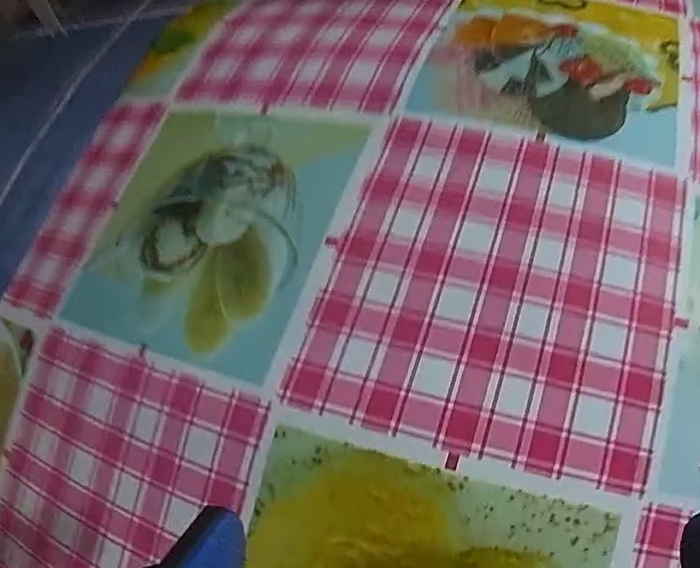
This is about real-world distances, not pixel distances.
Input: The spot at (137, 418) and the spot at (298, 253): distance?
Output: 8.7 centimeters
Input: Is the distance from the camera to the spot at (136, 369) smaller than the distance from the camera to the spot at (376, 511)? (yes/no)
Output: no
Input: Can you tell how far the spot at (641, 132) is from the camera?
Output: 18.6 centimeters
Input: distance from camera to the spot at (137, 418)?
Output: 18.3 centimeters
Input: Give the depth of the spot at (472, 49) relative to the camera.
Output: 22.4 centimeters
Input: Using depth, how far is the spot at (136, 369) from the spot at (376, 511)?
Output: 10.7 centimeters
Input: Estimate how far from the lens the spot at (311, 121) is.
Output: 22.4 centimeters
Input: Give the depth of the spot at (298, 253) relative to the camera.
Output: 19.6 centimeters
